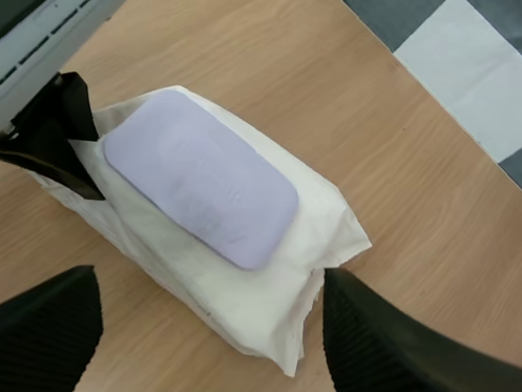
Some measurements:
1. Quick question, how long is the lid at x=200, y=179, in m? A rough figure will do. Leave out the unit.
0.11
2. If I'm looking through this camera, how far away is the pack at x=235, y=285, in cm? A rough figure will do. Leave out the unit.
23
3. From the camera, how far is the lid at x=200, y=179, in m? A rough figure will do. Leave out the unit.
0.24
